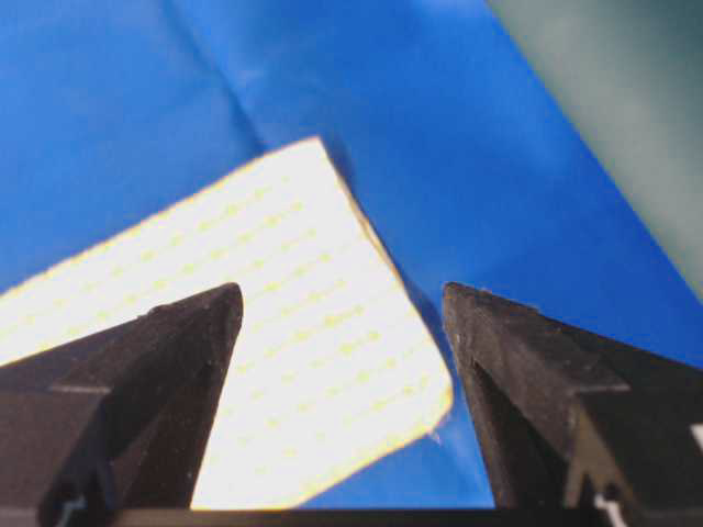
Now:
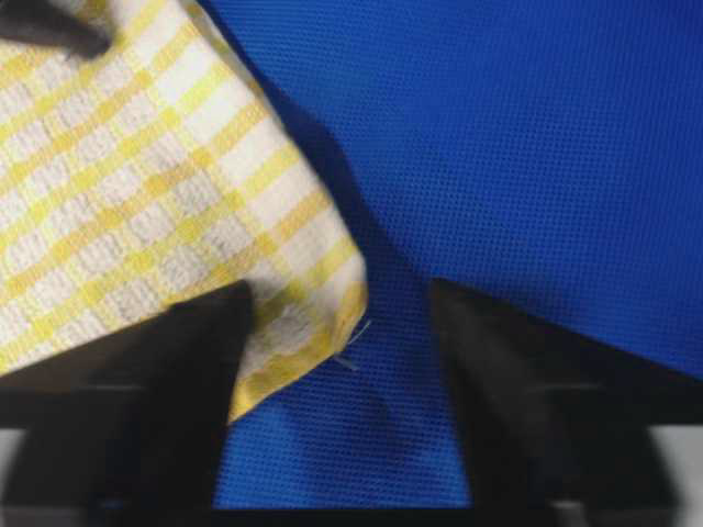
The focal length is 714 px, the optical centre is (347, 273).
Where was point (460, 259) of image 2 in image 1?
hidden
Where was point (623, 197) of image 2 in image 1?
hidden
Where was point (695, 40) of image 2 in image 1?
[667, 283]
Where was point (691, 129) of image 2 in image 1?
[660, 335]
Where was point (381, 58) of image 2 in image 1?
[479, 267]
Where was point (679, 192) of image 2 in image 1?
hidden
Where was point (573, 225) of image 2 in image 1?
hidden
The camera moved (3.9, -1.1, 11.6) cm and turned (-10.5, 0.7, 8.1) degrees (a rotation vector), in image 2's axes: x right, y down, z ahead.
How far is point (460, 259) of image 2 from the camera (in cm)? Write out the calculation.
In image 1: hidden, so can't triangulate
Depth by eye ≈ 16.8 cm
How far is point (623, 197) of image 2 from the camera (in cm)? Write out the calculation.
In image 1: hidden, so can't triangulate
Depth by eye ≈ 16.8 cm
